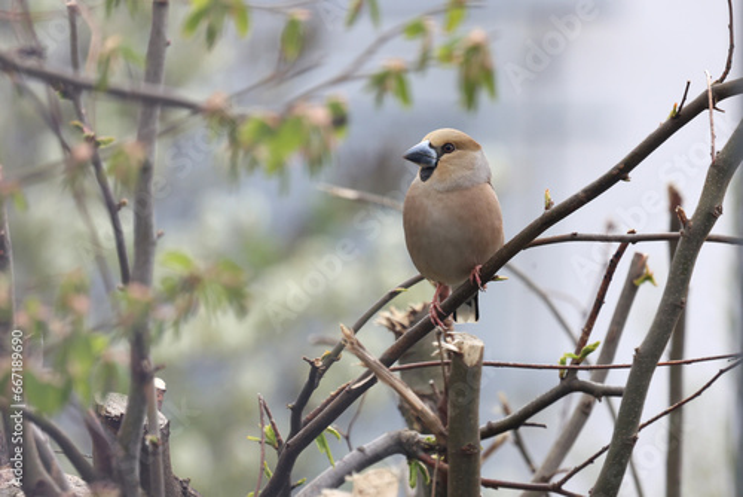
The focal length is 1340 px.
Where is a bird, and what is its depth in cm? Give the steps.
Location: (451, 216)
Opposite edges: (448, 128), (456, 322)
Span in pixels = sqrt((456 - 448)**2 + (322 - 128)**2) = 194 px
Physical span ~ 13.5 cm
Distance from the camera = focal length * physical span / span in pixels = 1340 * 13.5 / 194 = 93.2 cm
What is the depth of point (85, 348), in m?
0.716
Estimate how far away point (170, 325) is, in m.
0.758
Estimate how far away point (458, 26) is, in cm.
93.8
